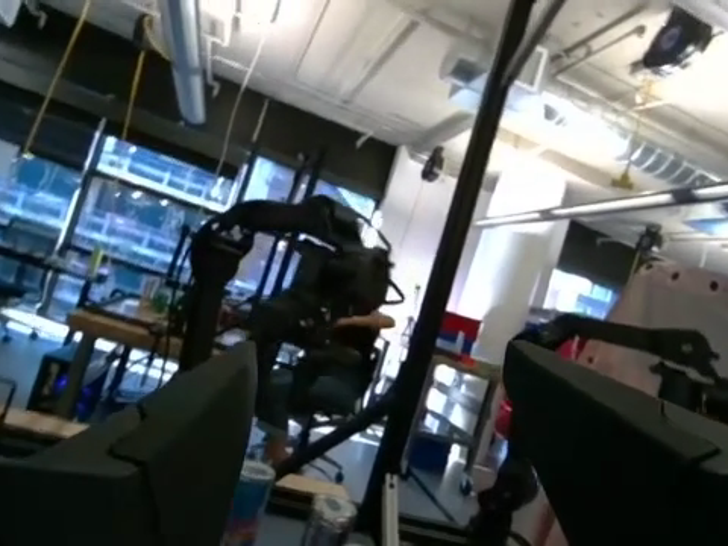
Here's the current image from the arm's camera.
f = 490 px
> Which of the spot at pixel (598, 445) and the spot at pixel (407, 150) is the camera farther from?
spot at pixel (407, 150)
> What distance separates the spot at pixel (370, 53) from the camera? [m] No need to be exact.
3.8
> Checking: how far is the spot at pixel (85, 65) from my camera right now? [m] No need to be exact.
4.2
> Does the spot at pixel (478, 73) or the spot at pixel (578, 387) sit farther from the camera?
spot at pixel (478, 73)
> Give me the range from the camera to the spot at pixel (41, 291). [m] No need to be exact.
3.9
